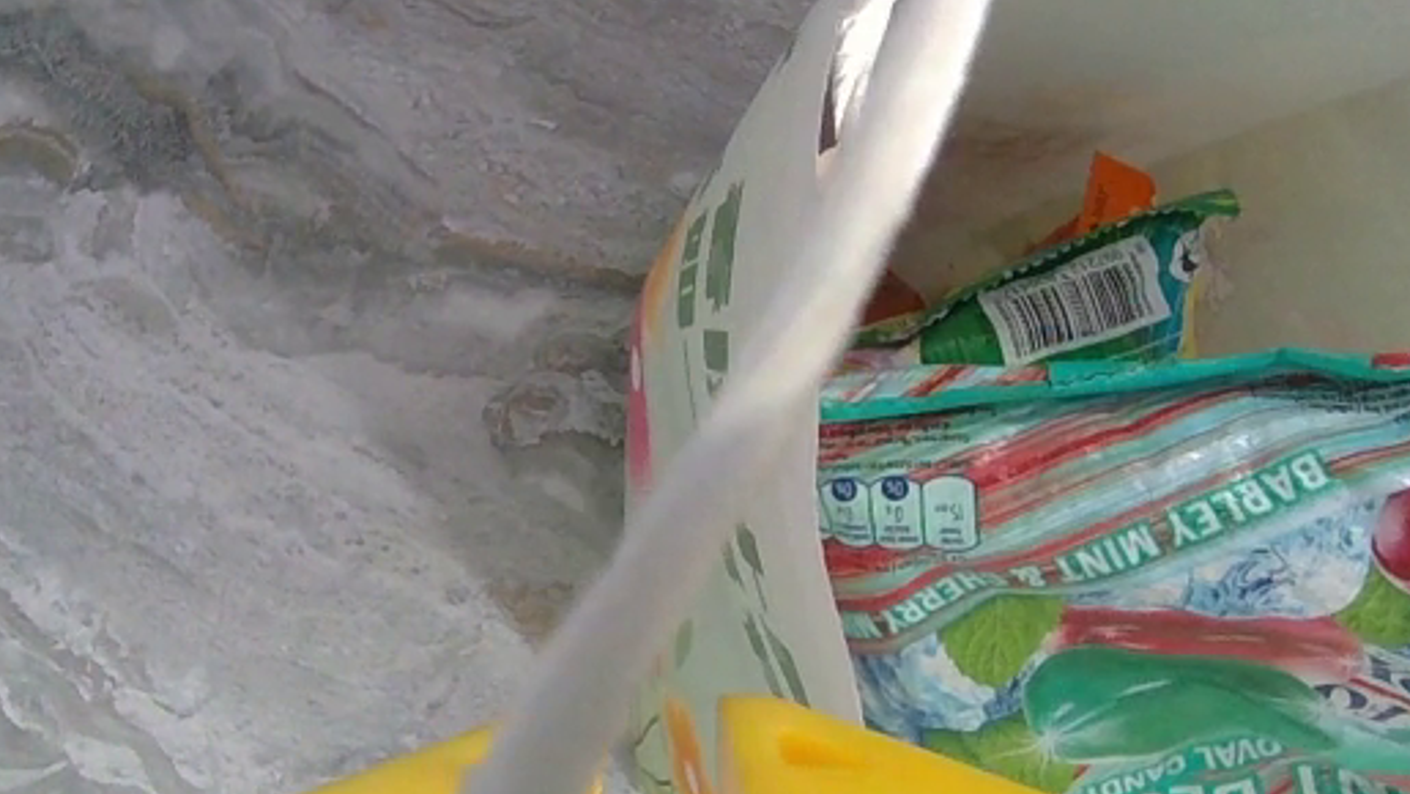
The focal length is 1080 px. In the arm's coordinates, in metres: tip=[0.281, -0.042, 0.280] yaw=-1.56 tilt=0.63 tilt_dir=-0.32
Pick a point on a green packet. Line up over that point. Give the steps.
Green packet: at (1069, 308)
Spot straight below the gripper: (467, 574)
Gap right in the image: about 0.105 m
Gap up in the image: about 0.060 m
Image right, in the arm's axes = (cos(yaw), sin(yaw)) = (cos(-1.56), sin(-1.56)) = (0.011, -1.000)
Image up, in the arm's axes = (-sin(yaw), cos(yaw)) = (1.000, 0.011)
Move = gap right * image right + gap up * image up = 0.105 * (0.011, -1.000) + 0.060 * (1.000, 0.011) = (0.061, -0.104) m
Target = tip + move = (0.281, -0.042) + (0.061, -0.104) = (0.342, -0.146) m
Distance to move = sqrt(0.061^2 + (-0.104)^2) = 0.121 m
Lined up already (within 0.02 m)? 0.121 >= 0.02, so no
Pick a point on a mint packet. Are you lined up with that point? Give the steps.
Mint packet: at (1118, 609)
Spot straight below the gripper: (467, 574)
Gap right in the image: about 0.090 m
Gap up in the image: about 0.005 m, after correcting for the viewing angle (in raw pixels, the point is below the landing spot)
Image right, in the arm's axes = (cos(yaw), sin(yaw)) = (cos(-1.56), sin(-1.56)) = (0.011, -1.000)
Image up, in the arm's axes = (-sin(yaw), cos(yaw)) = (1.000, 0.011)
Move = gap right * image right + gap up * image up = 0.090 * (0.011, -1.000) + 0.005 * (1.000, 0.011) = (0.006, -0.090) m
Target = tip + move = (0.281, -0.042) + (0.006, -0.090) = (0.287, -0.132) m
Distance to move = sqrt(0.006^2 + (-0.090)^2) = 0.090 m
Lined up (within 0.02 m)? 0.090 >= 0.02, so no
